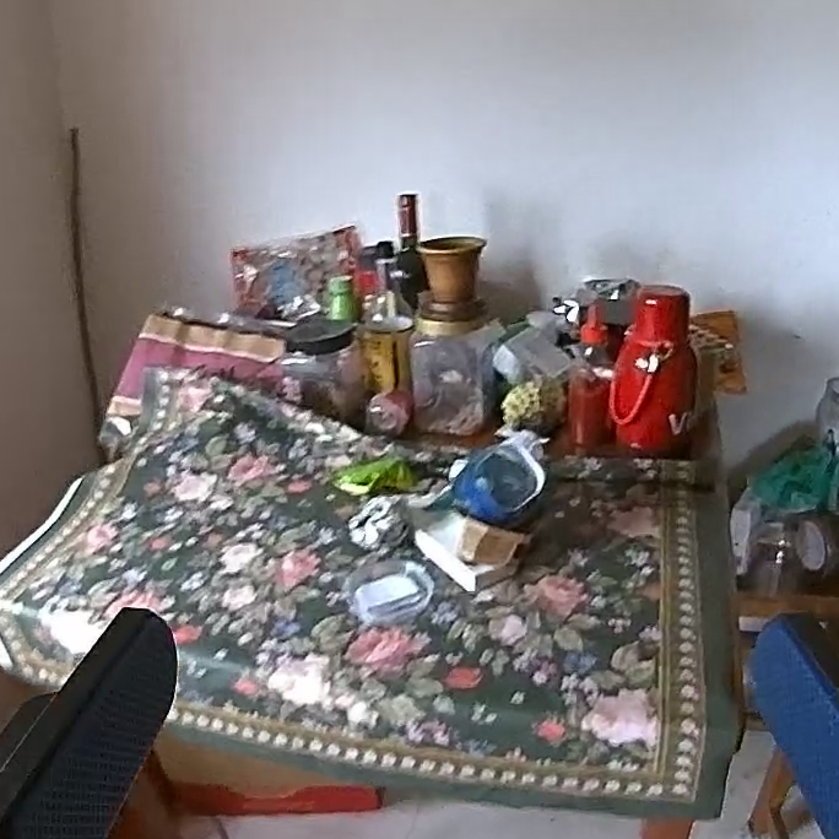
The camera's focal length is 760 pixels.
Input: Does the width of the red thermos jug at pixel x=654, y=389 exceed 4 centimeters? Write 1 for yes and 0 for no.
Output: 1
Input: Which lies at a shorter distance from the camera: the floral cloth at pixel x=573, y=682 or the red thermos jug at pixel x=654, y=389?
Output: the floral cloth
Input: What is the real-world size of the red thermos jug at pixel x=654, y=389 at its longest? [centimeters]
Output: 19.5 centimeters
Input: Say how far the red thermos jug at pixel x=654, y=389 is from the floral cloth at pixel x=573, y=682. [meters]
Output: 0.381 meters
